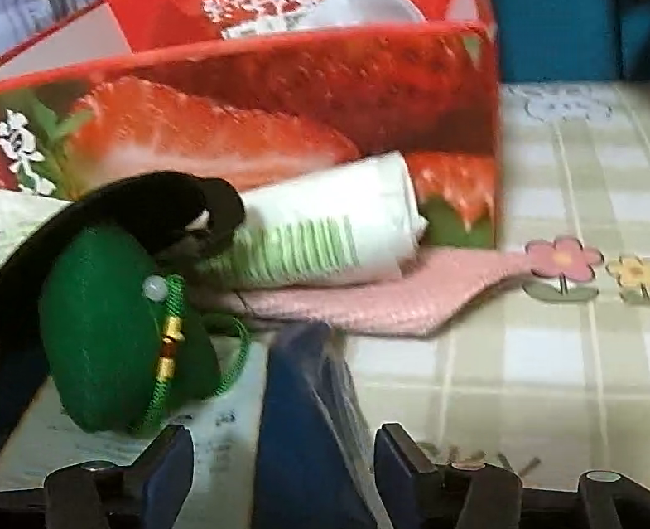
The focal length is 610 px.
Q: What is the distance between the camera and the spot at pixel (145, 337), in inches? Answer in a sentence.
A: Relative to the camera, the spot at pixel (145, 337) sits at a depth of 7.2 in.
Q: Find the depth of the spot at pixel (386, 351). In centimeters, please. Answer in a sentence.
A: The distance from the camera to the spot at pixel (386, 351) is 27.0 cm.
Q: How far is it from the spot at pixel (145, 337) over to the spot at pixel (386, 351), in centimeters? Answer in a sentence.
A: The direct distance between the spot at pixel (145, 337) and the spot at pixel (386, 351) works out to 12.0 cm.
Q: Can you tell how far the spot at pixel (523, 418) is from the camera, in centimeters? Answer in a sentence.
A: From where the picture was taken, the spot at pixel (523, 418) is about 22.9 cm away.
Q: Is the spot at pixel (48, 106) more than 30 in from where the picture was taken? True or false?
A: false
